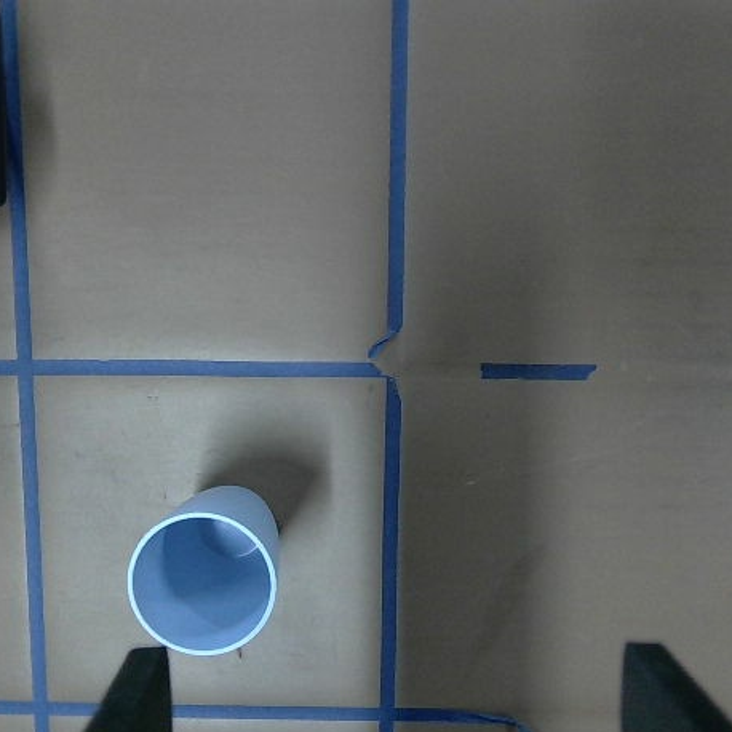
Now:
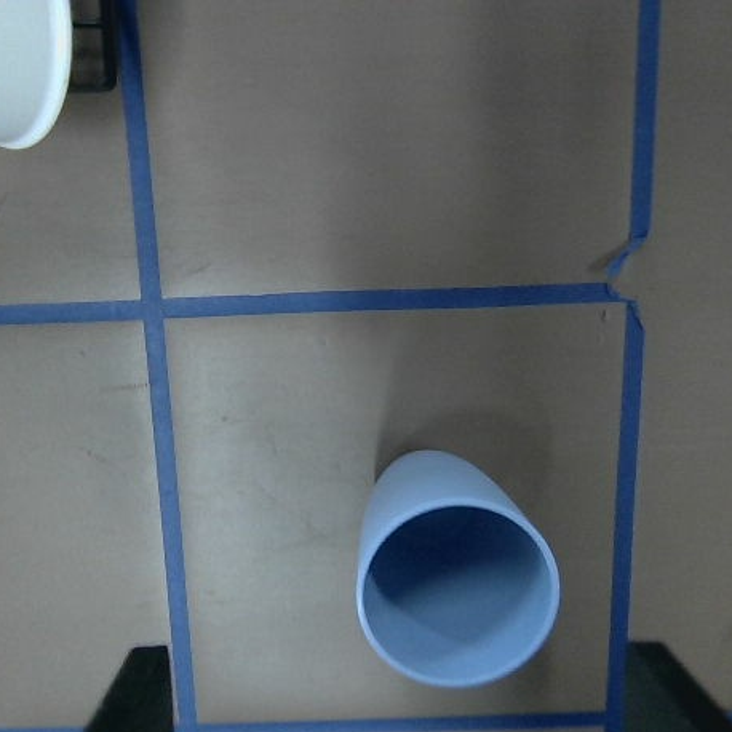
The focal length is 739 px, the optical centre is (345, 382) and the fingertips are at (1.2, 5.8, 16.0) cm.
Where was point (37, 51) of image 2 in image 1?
out of view
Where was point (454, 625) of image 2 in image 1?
[216, 613]
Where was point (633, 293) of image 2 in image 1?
[392, 371]
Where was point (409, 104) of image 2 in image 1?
[221, 225]
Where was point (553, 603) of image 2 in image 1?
[273, 595]
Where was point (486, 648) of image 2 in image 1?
[233, 630]
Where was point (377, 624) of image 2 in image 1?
[150, 605]
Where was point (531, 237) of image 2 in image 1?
[314, 326]
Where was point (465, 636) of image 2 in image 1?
[223, 622]
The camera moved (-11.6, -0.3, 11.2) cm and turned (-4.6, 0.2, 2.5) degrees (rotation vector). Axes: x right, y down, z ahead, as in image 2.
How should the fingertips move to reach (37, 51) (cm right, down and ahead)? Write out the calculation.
Match in image 1: out of view, so can't triangulate
Estimated depth ≈ 24.0 cm
Right of the camera = (x - centre x) · depth / focal length = (37 - 345) · 24.0 / 739 = -10.0 cm
Down from the camera = (y - centre y) · depth / focal length = (51 - 382) · 24.0 / 739 = -10.7 cm
Offset = (right, down, depth) - fingertips = (-10.0, -10.7, 24.0) - (1.2, 5.8, 16.0) = (-11.2, -16.5, 8.0) cm
Would closing now pinch that exact spot? no
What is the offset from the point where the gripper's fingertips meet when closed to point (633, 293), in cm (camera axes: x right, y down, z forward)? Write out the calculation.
Match in image 1: (392, 371)
Lens distortion: small
With the camera's turn undone = (392, 371) rotated by (4.6, -0.2, -2.5) degrees = (388, 309)
Disparity in x = 388 - 633 = -245 px
Pixels from centre = 388 - 345 = 43 px
Depth = (focal length · move right - pixels from centre · move ahead) / disparity = (739 · (-11.6) - 43 · 11.2) / (-245) = (-8572.4 - 481.6) / (-245) = -9054 / (-245) = 37.0 cm
Right of the camera = (x - centre x) · depth / focal length = (633 - 345) · 37.0 / 739 = 14.4 cm
Down from the camera = (y - centre y) · depth / focal length = (293 - 382) · 37.0 / 739 = -4.5 cm
Offset = (right, down, depth) - fingertips = (14.4, -4.5, 37.0) - (1.2, 5.8, 16.0) = (13.2, -10.3, 21.0) cm
Would closing now pinch that exact spot? no
